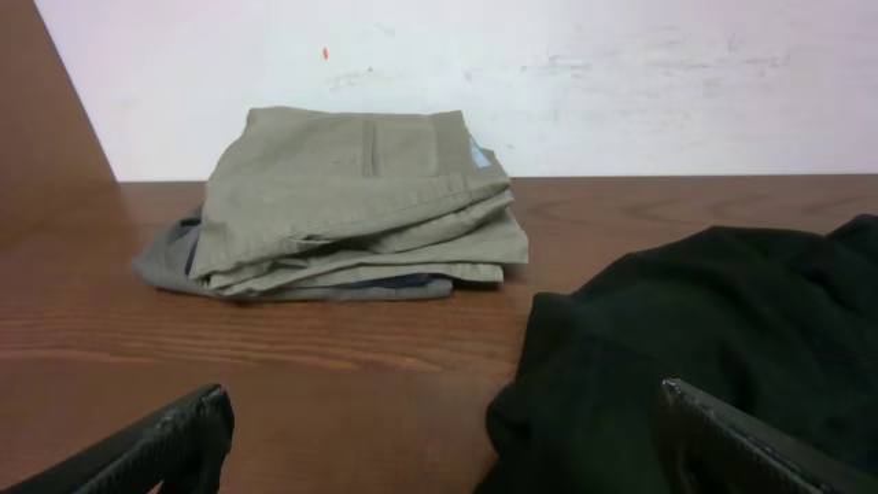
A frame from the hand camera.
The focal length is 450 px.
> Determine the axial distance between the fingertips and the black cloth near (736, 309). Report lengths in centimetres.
Approximately 17.3 centimetres.
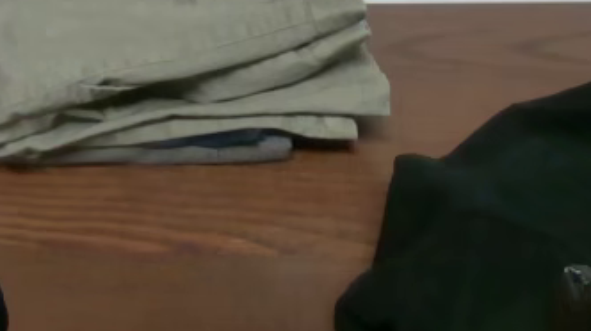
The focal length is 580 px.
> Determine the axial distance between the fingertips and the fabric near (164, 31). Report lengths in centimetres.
Approximately 28.3 centimetres.
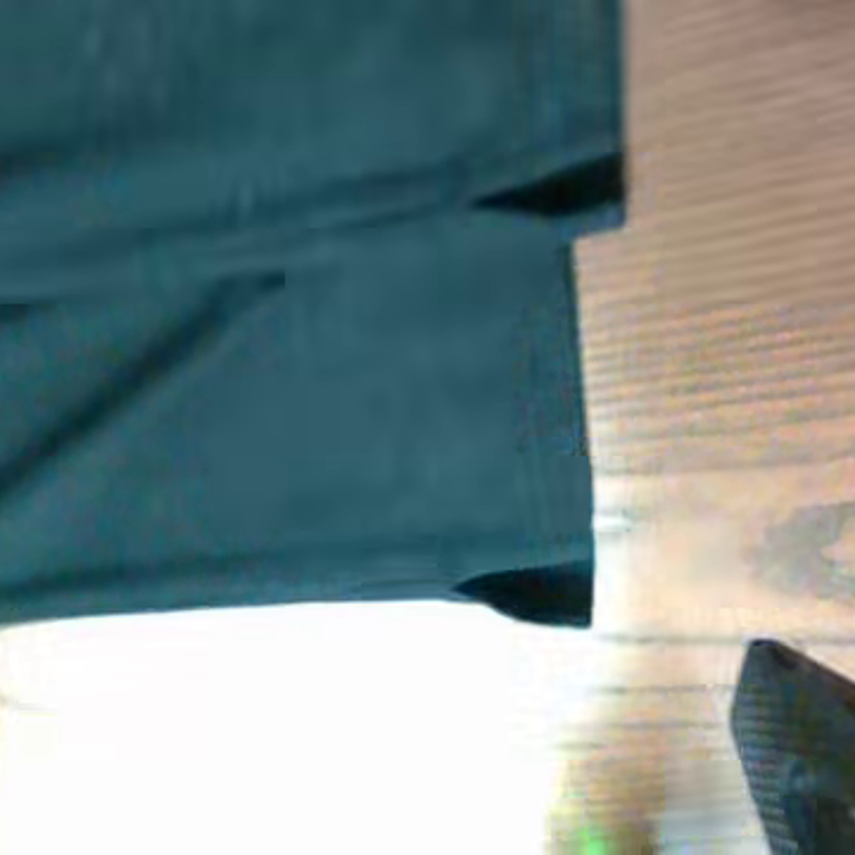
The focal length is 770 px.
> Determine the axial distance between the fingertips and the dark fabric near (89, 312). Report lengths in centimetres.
Approximately 18.4 centimetres.
